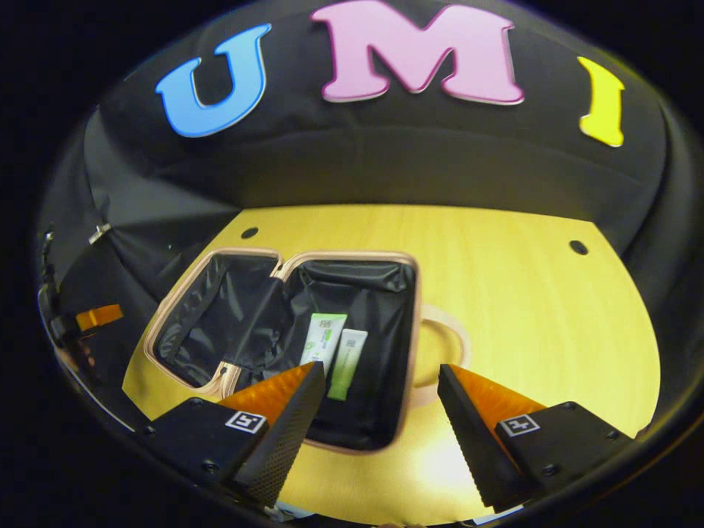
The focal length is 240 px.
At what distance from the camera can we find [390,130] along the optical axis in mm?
372

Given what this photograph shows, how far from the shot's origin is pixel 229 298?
390 mm

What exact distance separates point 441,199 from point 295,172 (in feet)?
1.127

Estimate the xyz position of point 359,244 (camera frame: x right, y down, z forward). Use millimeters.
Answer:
(16, -47, 502)

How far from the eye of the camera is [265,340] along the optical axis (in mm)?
317

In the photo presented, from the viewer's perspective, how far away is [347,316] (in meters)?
0.370

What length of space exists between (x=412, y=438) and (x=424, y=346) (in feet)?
0.504

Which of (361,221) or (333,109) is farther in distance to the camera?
(361,221)

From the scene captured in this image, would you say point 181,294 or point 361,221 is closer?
point 181,294

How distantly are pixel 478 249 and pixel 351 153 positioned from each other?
0.342 m

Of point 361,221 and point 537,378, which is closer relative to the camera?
point 537,378

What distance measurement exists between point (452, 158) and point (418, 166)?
0.074 meters

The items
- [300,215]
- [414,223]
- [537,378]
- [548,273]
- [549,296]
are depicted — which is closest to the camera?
[537,378]

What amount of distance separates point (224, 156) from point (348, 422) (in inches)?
25.19

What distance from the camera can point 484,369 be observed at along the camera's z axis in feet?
0.842

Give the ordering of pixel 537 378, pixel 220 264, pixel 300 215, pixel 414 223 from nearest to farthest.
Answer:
pixel 537 378 < pixel 220 264 < pixel 414 223 < pixel 300 215

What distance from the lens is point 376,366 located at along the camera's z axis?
0.292 meters

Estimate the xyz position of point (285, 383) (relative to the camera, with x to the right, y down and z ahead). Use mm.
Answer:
(-39, 75, 112)

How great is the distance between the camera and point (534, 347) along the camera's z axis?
0.833 ft

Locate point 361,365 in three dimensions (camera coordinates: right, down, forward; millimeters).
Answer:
(10, 159, 298)

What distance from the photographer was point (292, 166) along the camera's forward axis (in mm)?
475

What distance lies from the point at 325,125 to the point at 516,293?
49.7cm

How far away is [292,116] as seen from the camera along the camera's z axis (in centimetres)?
36.1
